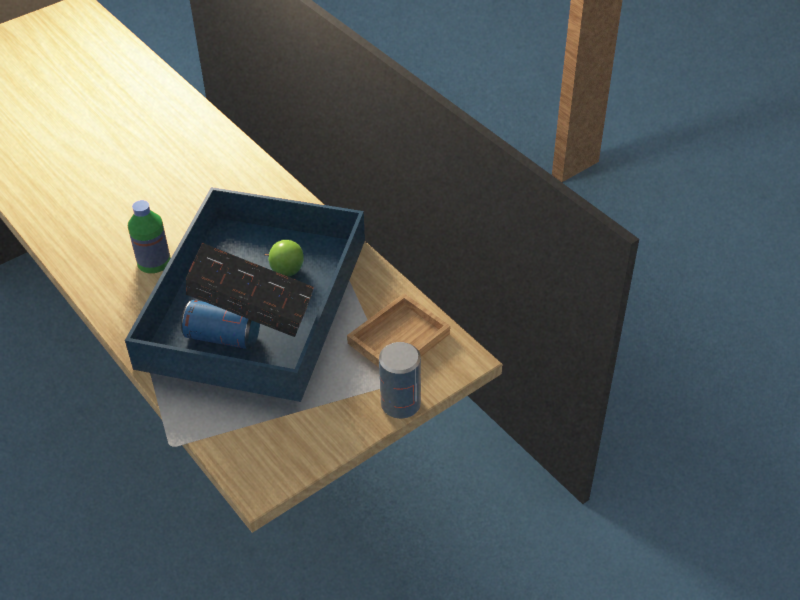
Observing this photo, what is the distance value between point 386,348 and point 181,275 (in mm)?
474

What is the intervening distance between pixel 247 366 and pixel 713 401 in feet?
4.42

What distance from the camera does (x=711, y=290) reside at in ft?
9.73

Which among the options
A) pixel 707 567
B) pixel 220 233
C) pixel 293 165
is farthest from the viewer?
pixel 293 165

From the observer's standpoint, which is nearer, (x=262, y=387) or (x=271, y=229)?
(x=262, y=387)

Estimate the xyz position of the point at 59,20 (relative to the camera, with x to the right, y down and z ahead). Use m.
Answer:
(-0.810, -0.665, 2.667)

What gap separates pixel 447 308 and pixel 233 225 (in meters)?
0.64

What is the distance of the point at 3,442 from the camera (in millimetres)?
2650

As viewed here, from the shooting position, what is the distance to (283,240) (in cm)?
203.2

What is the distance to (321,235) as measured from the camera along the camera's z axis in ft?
6.99

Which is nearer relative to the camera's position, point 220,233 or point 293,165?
point 220,233

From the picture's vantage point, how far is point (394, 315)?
198.3 centimetres

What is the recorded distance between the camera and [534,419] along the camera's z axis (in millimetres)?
2507

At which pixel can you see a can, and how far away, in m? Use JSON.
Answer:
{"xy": [218, 325], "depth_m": 1.895}

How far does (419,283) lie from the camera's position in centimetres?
265.7

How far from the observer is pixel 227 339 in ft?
6.23

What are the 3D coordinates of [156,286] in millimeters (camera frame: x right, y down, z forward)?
(-422, -23, 1940)

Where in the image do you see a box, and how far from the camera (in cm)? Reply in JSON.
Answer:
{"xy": [248, 289], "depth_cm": 183.0}

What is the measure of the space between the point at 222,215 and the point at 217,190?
0.206ft
